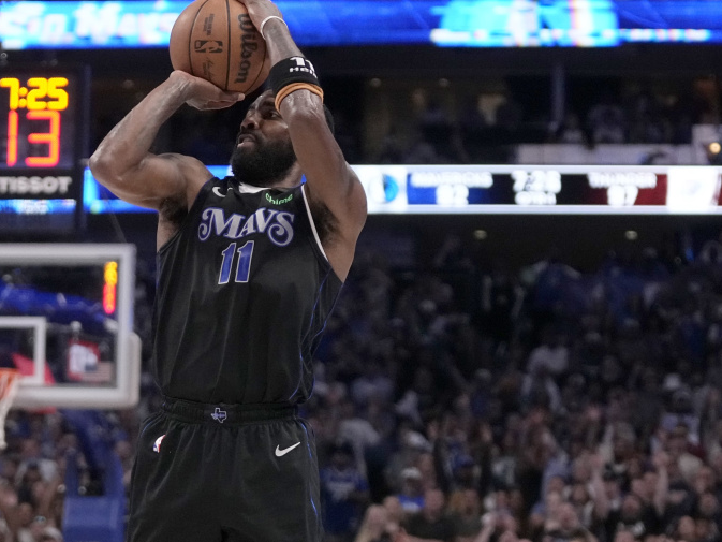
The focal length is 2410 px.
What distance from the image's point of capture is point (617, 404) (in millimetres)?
22193

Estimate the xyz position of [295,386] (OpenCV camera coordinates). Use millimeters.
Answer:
(-163, 288, 6002)

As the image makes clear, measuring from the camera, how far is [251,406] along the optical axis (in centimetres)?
595

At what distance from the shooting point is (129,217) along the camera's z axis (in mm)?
26450

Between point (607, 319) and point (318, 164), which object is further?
point (607, 319)

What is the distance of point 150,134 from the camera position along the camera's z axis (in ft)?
19.1

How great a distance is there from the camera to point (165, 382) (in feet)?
19.7

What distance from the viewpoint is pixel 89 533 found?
16.8 metres

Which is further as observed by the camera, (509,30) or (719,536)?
(509,30)

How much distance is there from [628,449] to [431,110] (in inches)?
418

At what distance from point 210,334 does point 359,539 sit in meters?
12.8

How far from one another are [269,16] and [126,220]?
66.8 feet

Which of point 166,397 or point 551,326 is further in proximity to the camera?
point 551,326

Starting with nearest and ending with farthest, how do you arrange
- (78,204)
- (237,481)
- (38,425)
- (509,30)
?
(237,481), (78,204), (38,425), (509,30)

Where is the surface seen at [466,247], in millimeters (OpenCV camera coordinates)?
(1308, -294, 30069)

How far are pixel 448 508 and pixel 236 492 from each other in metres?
13.1

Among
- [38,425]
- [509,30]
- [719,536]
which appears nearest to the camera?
[719,536]

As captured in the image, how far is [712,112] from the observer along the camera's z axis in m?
30.5

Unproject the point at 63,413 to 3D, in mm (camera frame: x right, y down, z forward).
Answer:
(-2532, 1216, 20544)

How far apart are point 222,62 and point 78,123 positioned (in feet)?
29.3

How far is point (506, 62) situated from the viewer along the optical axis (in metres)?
32.6

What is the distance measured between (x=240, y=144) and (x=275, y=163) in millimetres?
103

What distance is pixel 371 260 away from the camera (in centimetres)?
2729
